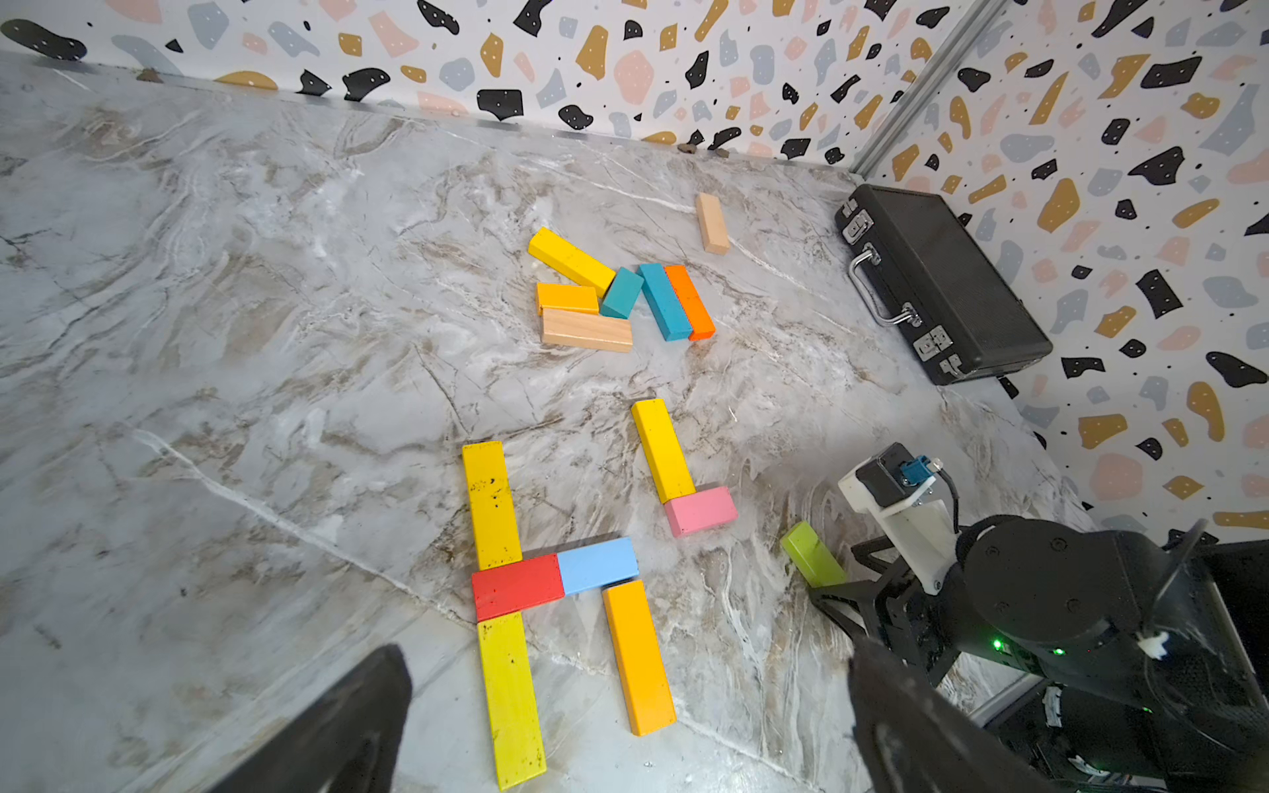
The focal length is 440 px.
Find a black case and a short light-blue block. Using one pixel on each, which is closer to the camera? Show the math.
Black case: at (967, 326), depth ≈ 56.2 cm
Short light-blue block: at (597, 566), depth ≈ 33.3 cm
Compare the depths: 33.3 < 56.2
Closer: short light-blue block
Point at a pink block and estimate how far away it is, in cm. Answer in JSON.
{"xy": [702, 510], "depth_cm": 38.4}
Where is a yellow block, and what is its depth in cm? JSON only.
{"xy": [645, 686], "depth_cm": 30.8}
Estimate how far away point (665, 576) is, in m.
0.36
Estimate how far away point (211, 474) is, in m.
0.29
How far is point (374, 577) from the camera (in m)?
0.30
